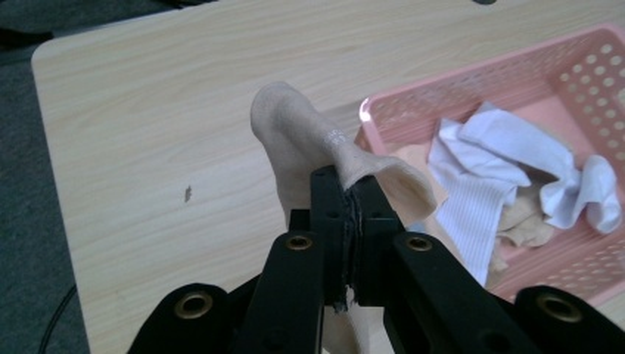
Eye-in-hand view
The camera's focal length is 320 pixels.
Depth estimate for the basket at (473, 96), please.
~35.0 cm

What's the camera's distance to the point at (56, 220)?
~90.2 cm

The point at (227, 223): less than 20 cm from camera?
No

Straight-line distance, the basket at (473, 96) to the point at (112, 61)?
~39.9 cm

Find the depth of the point at (84, 18).
~112.1 cm

How far is it from the point at (260, 49) over to the point at (56, 220)?
~89.5 cm

Camera distance of the point at (230, 185)?
~31.9 cm

At what distance from the camera does the point at (537, 171) appear?
~32.4 cm

